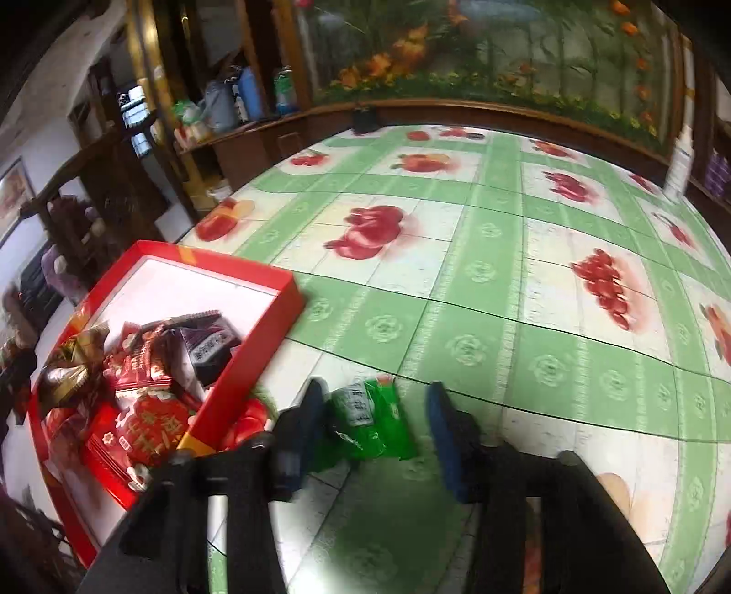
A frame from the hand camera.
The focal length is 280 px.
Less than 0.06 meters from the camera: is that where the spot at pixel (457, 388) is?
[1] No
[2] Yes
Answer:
[1] No
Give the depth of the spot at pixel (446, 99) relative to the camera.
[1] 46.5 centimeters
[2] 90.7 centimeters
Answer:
[2] 90.7 centimeters
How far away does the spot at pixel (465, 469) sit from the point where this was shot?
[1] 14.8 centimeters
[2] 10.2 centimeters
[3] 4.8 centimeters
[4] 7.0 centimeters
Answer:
[4] 7.0 centimeters
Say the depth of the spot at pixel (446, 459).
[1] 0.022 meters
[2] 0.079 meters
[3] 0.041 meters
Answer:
[2] 0.079 meters
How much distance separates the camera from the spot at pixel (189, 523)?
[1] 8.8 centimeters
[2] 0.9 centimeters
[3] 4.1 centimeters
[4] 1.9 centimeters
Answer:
[3] 4.1 centimeters
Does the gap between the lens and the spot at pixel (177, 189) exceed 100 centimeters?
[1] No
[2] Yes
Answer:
[1] No
